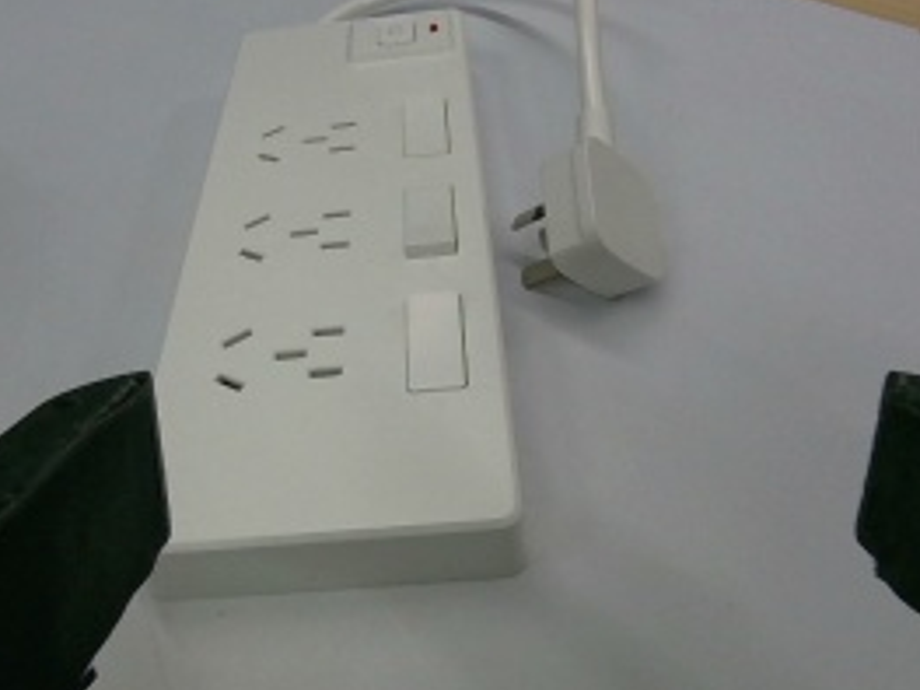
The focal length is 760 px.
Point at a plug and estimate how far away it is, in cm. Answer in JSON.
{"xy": [599, 232], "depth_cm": 19.1}
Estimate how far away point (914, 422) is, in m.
0.08
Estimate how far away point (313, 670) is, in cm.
16.2
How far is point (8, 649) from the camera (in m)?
0.06
